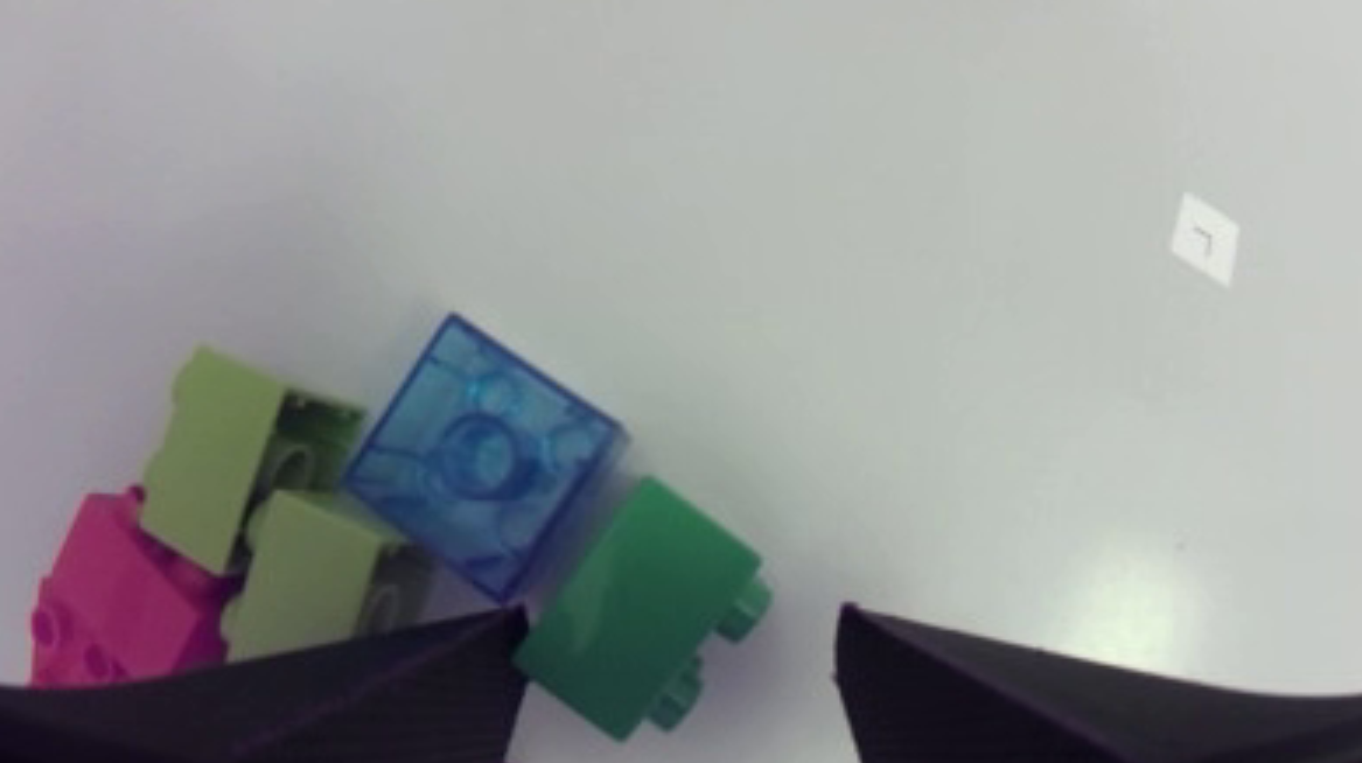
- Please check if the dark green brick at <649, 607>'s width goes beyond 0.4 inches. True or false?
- true
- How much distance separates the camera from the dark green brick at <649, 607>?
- 4.2 inches
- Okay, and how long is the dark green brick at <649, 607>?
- 1.3 inches
